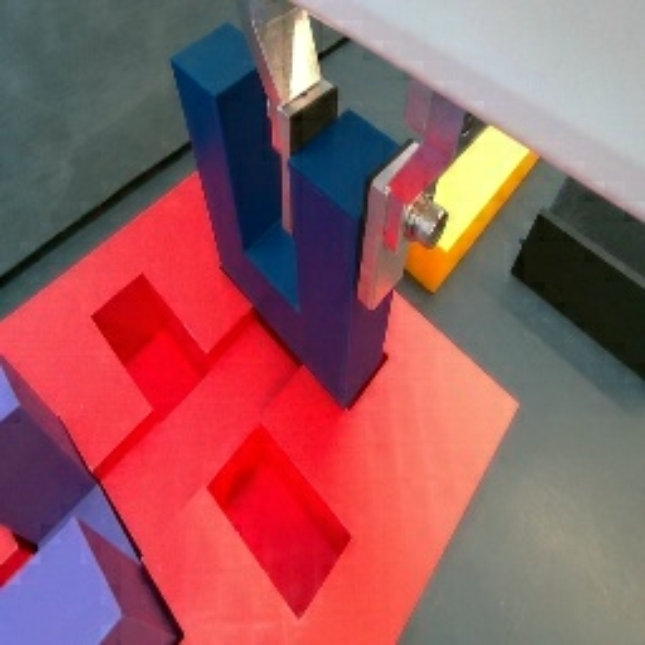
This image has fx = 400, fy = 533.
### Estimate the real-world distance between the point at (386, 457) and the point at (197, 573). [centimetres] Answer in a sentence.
The distance from the point at (386, 457) to the point at (197, 573) is 9.3 cm.

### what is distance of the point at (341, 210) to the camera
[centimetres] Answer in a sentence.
The point at (341, 210) has a depth from the camera of 12.5 cm.

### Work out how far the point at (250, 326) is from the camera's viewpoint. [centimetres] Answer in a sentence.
From the lens, the point at (250, 326) is about 23.2 cm away.

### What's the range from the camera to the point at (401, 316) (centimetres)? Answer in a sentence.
From where the picture was taken, the point at (401, 316) is about 22.6 cm away.

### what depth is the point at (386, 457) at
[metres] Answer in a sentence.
The range from the camera to the point at (386, 457) is 0.190 m.

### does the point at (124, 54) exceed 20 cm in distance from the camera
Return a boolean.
True

